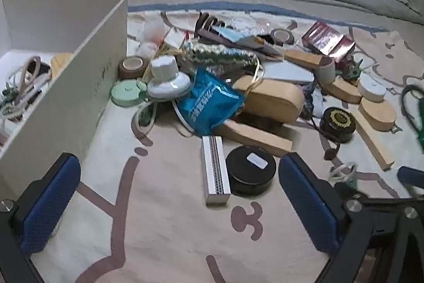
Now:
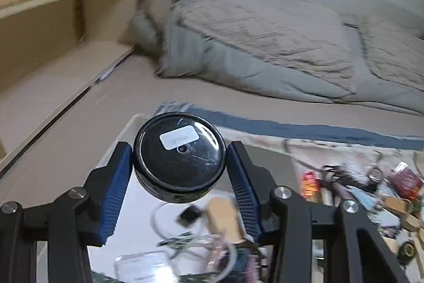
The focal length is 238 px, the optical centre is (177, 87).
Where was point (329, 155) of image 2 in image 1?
hidden
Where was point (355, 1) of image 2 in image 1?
out of view
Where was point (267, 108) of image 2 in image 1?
[166, 1]
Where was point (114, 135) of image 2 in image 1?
hidden
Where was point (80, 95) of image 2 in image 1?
out of view
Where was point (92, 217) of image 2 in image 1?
on the gripper
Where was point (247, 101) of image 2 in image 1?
out of view
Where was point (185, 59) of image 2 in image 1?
out of view
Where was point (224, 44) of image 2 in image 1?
out of view
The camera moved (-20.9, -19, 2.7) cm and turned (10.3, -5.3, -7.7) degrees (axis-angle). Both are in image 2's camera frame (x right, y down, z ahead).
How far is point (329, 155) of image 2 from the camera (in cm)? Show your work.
Same point in image 1: hidden, so can't triangulate
Estimated depth ≈ 44.1 cm
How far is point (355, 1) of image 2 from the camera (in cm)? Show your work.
Same point in image 1: out of view, so can't triangulate
Estimated depth ≈ 90.7 cm
